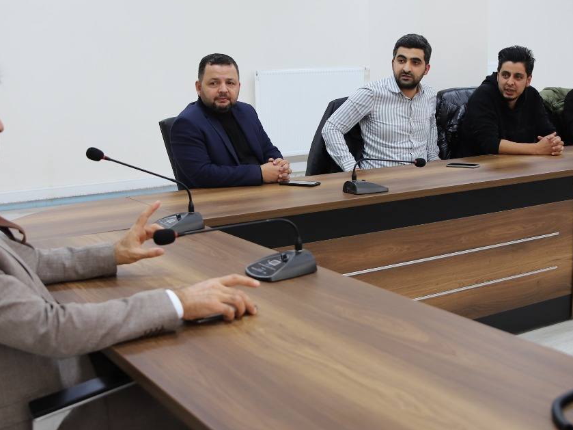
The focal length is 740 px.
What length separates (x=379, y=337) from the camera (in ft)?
4.60

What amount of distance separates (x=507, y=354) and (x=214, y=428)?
0.54 meters

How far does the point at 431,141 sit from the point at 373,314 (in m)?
2.76

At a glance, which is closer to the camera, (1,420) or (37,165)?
(1,420)

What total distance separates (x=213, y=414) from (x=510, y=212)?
235 centimetres

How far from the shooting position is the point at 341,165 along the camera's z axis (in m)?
3.86

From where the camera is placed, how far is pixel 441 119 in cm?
427

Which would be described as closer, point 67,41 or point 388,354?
point 388,354

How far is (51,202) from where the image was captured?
20.7 ft

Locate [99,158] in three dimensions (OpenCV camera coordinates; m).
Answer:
(-0.55, -0.17, 2.19)

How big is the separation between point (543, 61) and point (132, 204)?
285 inches

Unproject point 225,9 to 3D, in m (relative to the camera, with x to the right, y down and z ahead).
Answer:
(-0.57, -1.92, 6.88)

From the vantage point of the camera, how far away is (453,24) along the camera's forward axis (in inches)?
186

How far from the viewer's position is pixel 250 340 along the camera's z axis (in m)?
1.42

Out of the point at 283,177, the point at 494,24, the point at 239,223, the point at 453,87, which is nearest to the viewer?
the point at 239,223

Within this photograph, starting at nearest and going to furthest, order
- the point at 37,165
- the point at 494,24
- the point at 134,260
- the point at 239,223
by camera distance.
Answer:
the point at 134,260 < the point at 239,223 < the point at 37,165 < the point at 494,24

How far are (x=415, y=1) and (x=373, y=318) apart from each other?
139 inches

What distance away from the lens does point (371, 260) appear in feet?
9.53

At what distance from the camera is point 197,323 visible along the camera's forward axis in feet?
5.04

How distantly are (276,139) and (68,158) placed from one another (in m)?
2.02

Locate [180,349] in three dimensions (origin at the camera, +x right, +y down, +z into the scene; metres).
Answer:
(-0.20, 0.25, 1.41)

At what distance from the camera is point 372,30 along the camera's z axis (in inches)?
198

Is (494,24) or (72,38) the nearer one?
(72,38)
